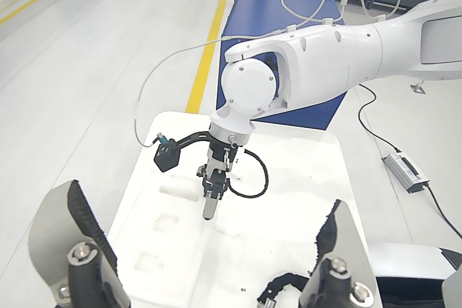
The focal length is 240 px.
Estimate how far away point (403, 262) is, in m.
0.796
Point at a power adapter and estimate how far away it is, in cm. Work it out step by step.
Position in the image: (412, 179)
Edges: (391, 153), (421, 190)
Size in pixels = sqrt((421 - 391)^2 + (190 - 153)^2) = 48 px
Real size: about 28.5 cm
Distance from the camera = focal length * real size / size in pixels = 240 * 28.5 / 48 = 142.5 cm
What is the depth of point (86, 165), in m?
1.392
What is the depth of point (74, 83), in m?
1.850
